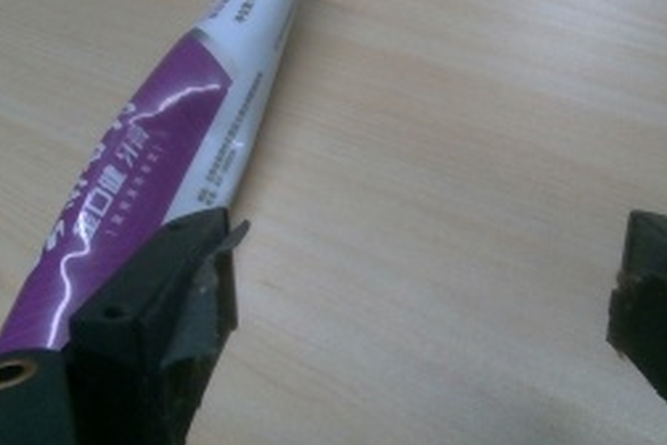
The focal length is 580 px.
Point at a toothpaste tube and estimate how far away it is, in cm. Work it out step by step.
Location: (165, 170)
Edges: (120, 113), (234, 189)
Apparent span = √((234 - 120)² + (189 - 113)²) = 137 px
True span ≈ 3.7 cm
Depth = focal length × true span / apparent span = 580 × 3.7 / 137 = 15.7 cm
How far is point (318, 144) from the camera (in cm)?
18.4
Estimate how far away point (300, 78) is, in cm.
20.1
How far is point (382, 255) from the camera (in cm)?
16.0
